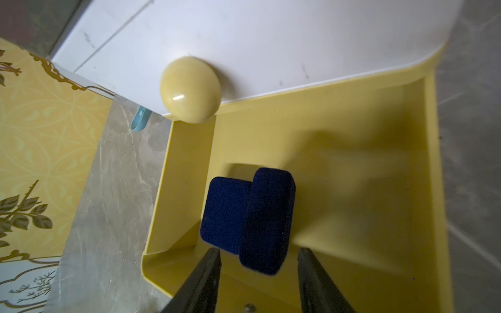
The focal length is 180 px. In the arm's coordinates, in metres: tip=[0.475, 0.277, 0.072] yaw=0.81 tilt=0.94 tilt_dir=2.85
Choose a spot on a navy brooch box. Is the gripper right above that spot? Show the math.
Navy brooch box: pixel (225, 211)
Where the gripper would land: (283, 250)
Error right in the picture ≈ -0.054 m
Error up in the picture ≈ 0.026 m
Picture right, in the arm's axes = (cos(yaw), sin(yaw)) = (cos(0.81), sin(0.81)) = (0.689, 0.724)
Picture up, in the arm's axes = (-sin(yaw), cos(yaw)) = (-0.724, 0.689)
Move = error right × picture right + error up × picture up = -0.054 × (0.689, 0.724) + 0.026 × (-0.724, 0.689) = (-0.056, -0.021) m
Goal = tip + move = (0.475, 0.277) + (-0.056, -0.021) = (0.419, 0.256) m
Length of the move = √((-0.056)² + (-0.021)²) = 0.060 m
Lined up (within 0.02 m)? 0.060 ≥ 0.02, so no
